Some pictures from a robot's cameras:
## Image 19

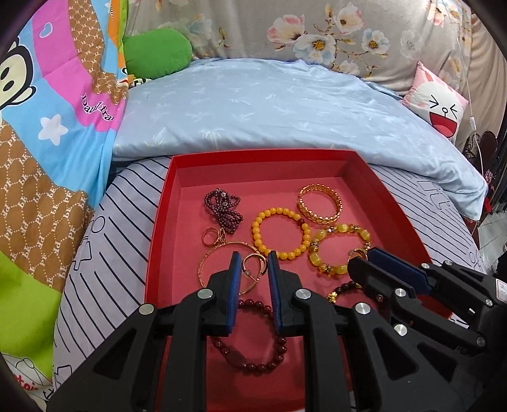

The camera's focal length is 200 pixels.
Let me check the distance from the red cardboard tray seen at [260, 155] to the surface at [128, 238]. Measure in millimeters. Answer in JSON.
{"value_mm": 178}
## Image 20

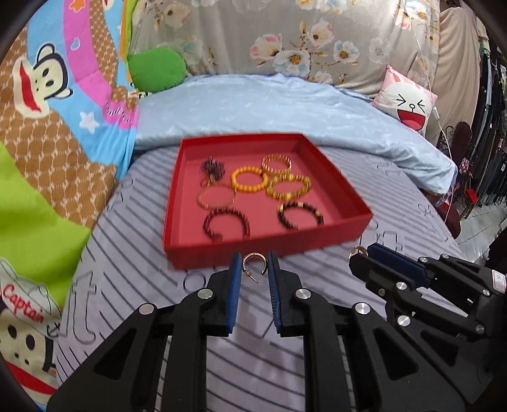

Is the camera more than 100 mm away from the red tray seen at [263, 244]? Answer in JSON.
{"value": true}
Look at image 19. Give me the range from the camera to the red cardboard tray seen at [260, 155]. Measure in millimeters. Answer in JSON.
{"value_mm": 223}
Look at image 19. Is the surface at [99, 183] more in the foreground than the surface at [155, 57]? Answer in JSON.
{"value": true}
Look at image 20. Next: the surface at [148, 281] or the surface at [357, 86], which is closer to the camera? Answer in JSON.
{"value": "surface at [148, 281]"}
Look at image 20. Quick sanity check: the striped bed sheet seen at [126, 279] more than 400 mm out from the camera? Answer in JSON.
{"value": false}
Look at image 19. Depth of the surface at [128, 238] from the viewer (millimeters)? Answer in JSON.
{"value_mm": 182}
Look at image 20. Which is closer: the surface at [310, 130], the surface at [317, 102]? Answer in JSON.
{"value": "surface at [310, 130]"}
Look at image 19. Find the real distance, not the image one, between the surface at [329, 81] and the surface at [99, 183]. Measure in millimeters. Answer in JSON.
{"value_mm": 834}
